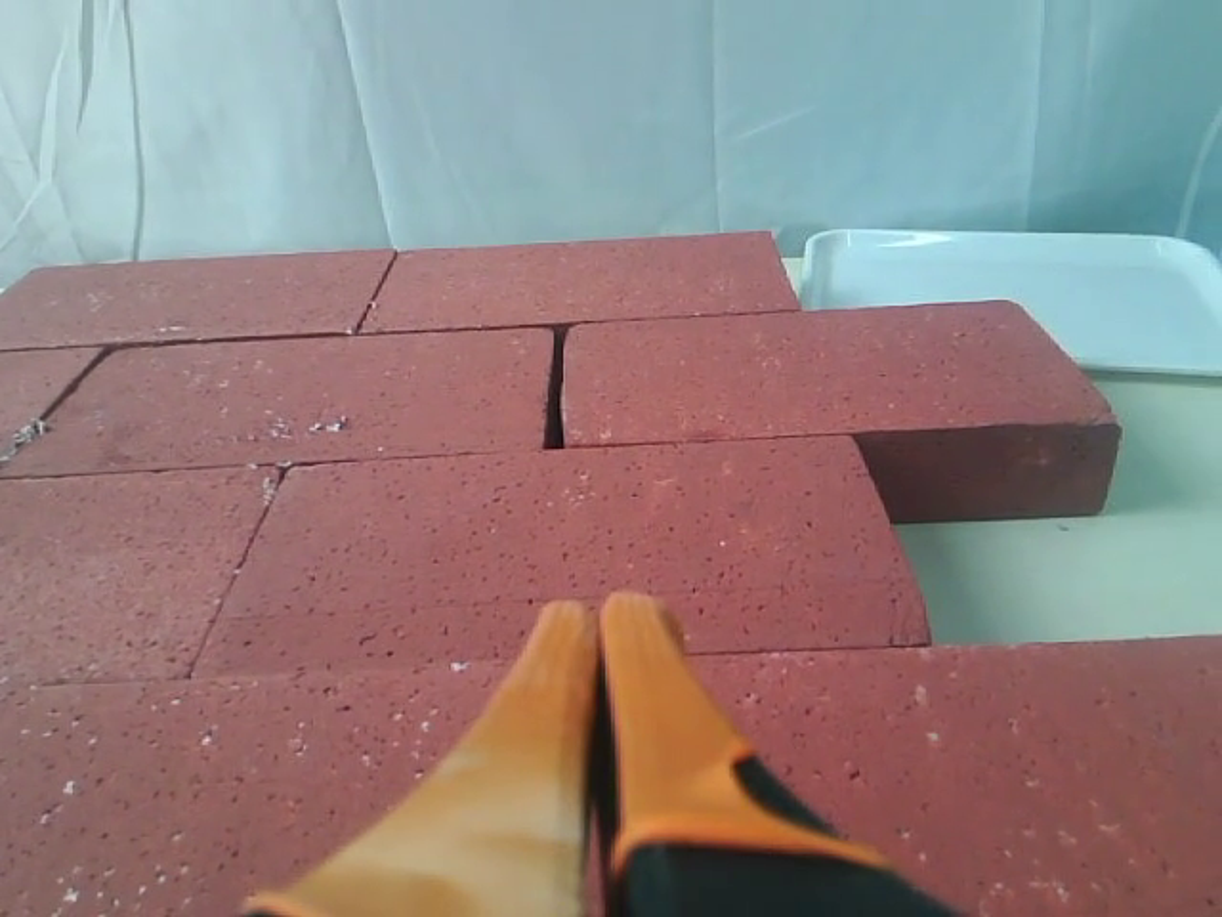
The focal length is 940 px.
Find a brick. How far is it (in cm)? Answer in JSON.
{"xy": [974, 419], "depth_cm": 39.7}
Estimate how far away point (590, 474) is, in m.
0.380
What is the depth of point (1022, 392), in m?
0.413
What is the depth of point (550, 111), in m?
0.660
